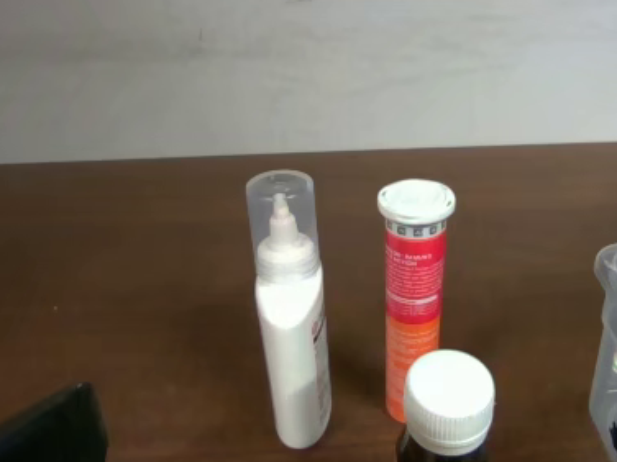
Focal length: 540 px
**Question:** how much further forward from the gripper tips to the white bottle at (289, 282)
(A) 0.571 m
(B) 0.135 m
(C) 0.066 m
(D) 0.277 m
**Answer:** (B)

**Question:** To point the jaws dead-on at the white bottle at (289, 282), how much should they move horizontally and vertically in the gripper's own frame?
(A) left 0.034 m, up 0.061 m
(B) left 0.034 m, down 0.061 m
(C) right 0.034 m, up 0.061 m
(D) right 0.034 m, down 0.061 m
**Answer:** (B)

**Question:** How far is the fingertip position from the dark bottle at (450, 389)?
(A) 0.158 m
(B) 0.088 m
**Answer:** (B)

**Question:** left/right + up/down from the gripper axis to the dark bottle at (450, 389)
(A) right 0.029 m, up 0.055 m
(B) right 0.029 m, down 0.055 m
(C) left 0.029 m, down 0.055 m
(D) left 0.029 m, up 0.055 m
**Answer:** (B)

